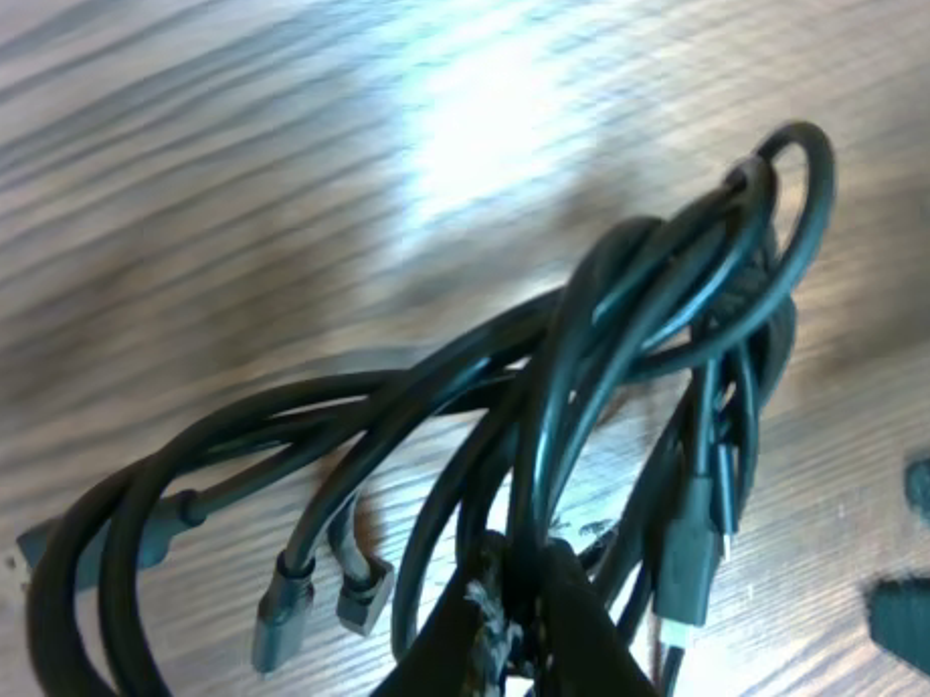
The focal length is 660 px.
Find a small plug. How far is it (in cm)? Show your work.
Pixel: (362, 594)
Opposite edges: (345, 627), (379, 561)
Size in pixels = sqrt((379 - 345)^2 + (627 - 561)^2) = 74 px
True size: about 2.1 cm
Distance = focal length * true size / size in pixels = 660 * 2.1 / 74 = 18.7 cm
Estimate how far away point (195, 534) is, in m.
0.170
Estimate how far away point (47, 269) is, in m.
0.147
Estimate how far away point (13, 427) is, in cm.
15.3
